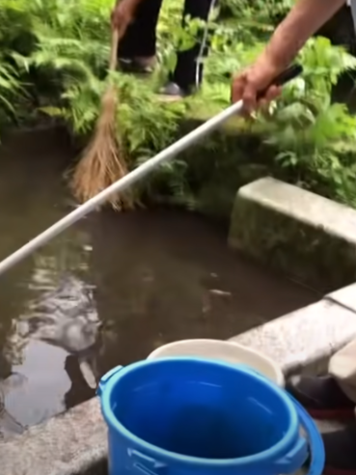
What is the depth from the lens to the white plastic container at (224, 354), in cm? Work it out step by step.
Edge pixels: (150, 352), (284, 381)
Physical size across the view ~ 34.7 cm
Size in pixels = sqrt((284 - 150)**2 + (381 - 352)**2) = 137 px
Focal length ~ 930 px
Depth = focal length * physical size / size in pixels = 930 * 34.7 / 137 = 235.6 cm
